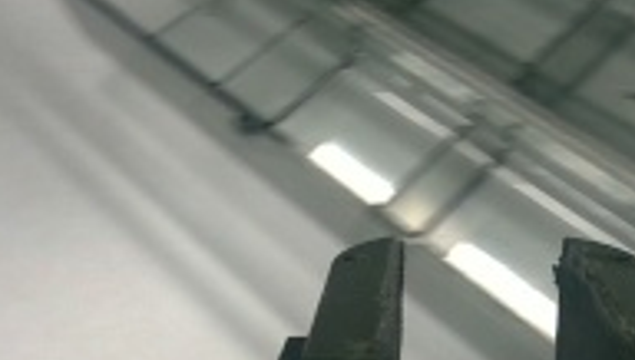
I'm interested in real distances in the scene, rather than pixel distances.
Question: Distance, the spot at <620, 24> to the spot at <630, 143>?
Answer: 1.5in.

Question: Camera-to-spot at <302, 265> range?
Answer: 7.4in.

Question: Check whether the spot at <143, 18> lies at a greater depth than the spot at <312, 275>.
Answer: Yep.

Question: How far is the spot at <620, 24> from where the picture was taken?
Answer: 7.9in.

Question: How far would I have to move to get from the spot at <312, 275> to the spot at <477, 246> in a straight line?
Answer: 1.7in.

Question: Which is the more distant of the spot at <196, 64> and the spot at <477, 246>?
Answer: The spot at <196, 64>.

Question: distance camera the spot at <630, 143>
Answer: 7.3in.

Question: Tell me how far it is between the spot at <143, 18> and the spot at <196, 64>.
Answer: 1.1in.

